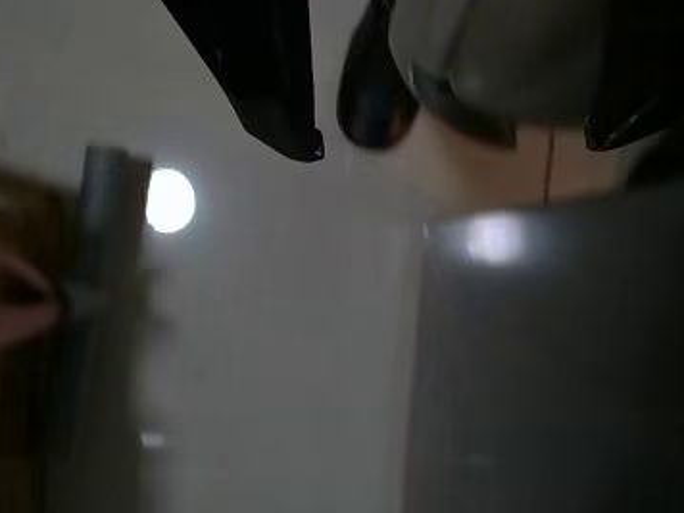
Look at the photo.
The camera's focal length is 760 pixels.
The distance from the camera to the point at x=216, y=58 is 84 mm.
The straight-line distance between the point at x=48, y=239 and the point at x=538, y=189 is 401 mm.
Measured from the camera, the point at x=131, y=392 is 643 mm away.
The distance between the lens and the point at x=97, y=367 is 640 mm.
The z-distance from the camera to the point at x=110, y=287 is 618 mm.
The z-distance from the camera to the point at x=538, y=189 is 660 mm.
